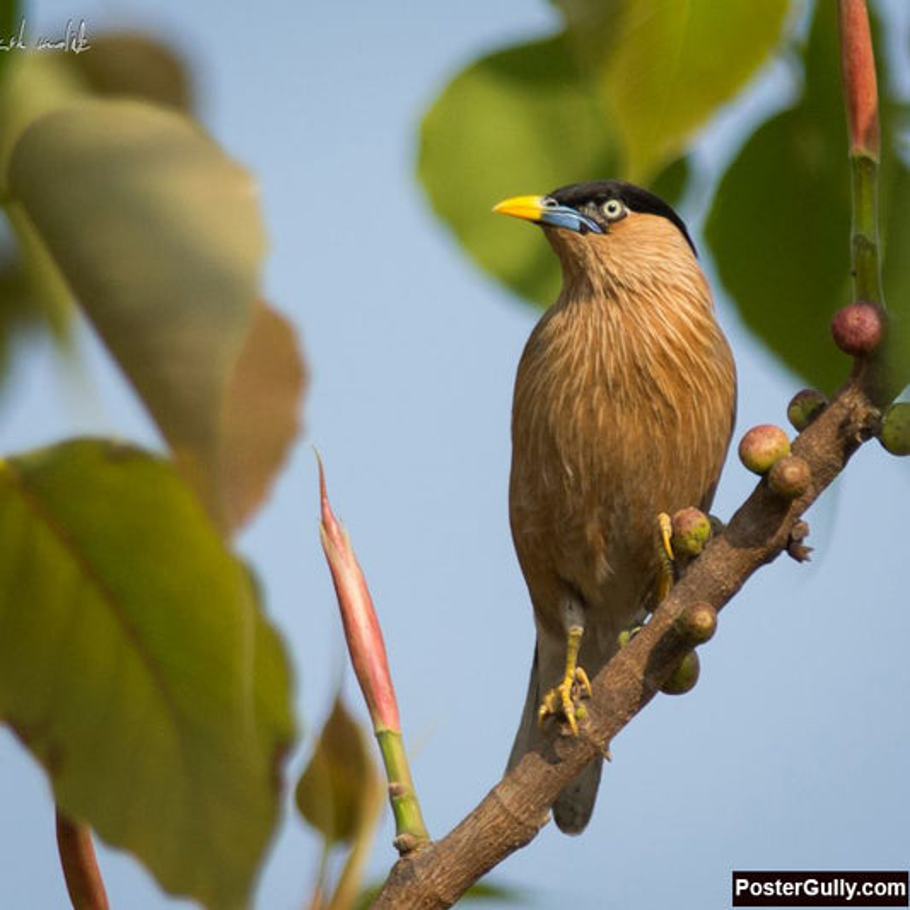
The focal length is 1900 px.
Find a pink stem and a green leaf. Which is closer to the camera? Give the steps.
Pink stem: at (357, 617), depth ≈ 50.3 cm
Green leaf: at (152, 258), depth ≈ 36.6 cm
Depths: 36.6 < 50.3
Answer: green leaf
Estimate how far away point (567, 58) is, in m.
0.497
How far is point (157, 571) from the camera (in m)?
0.407
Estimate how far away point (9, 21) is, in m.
0.382
